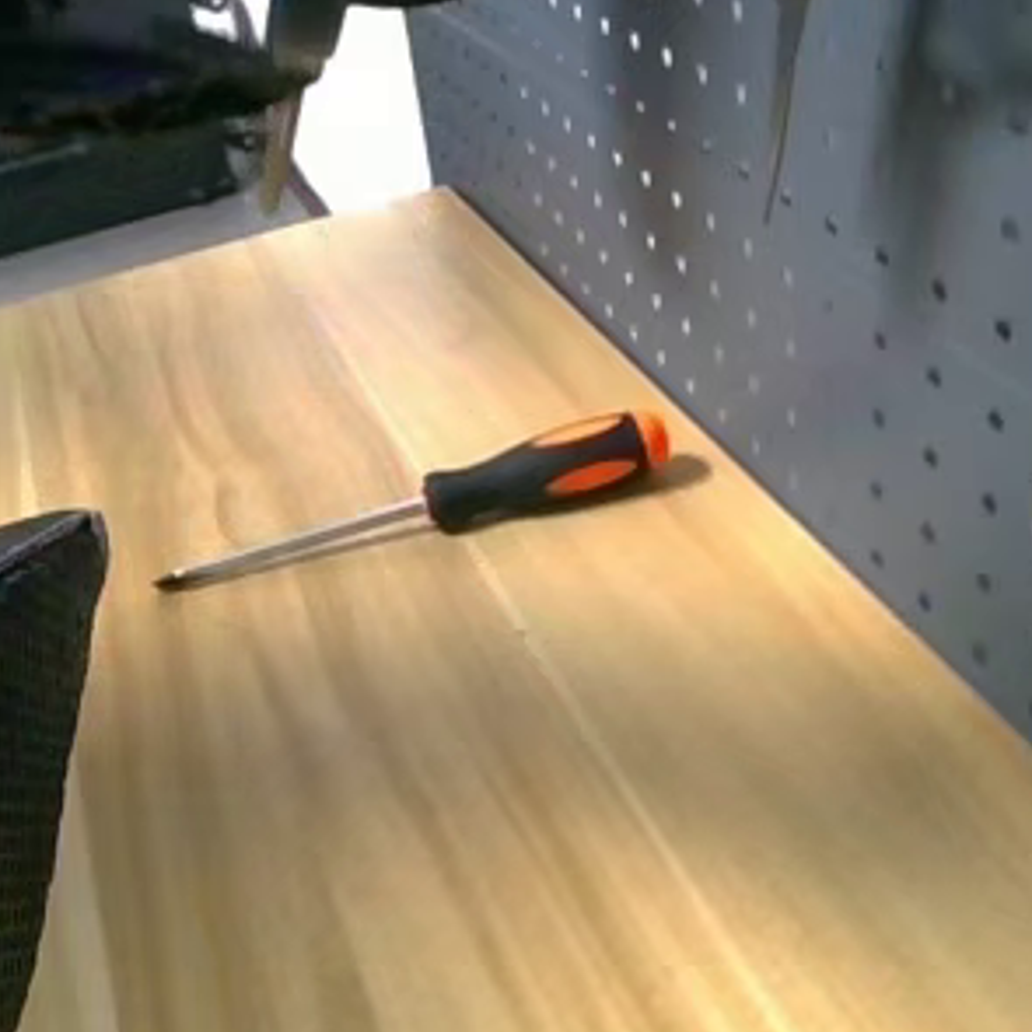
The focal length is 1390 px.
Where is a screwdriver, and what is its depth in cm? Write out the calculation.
Pixel: (589, 460)
Edges: (155, 583), (667, 437)
Size in the image = sqrt((667 - 155)^2 + (583 - 437)^2) = 532 px
Real size: about 18.1 cm
Depth = focal length * real size / size in the image = 1390 * 18.1 / 532 = 47.3 cm
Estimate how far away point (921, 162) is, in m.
0.321
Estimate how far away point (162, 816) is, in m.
0.378
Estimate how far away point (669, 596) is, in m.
0.427
